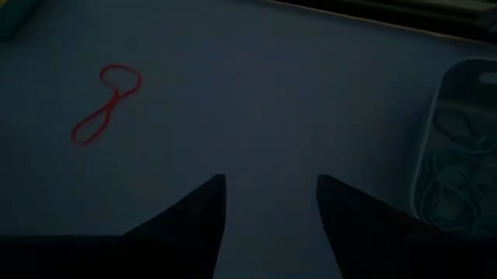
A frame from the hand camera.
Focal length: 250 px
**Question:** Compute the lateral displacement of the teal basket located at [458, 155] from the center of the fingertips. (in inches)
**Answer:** I'd say 7.3 inches to the right.

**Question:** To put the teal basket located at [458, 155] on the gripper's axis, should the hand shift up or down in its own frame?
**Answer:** Go down.

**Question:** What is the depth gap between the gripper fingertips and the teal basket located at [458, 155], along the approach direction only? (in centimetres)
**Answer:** Something like 12.2 centimetres.

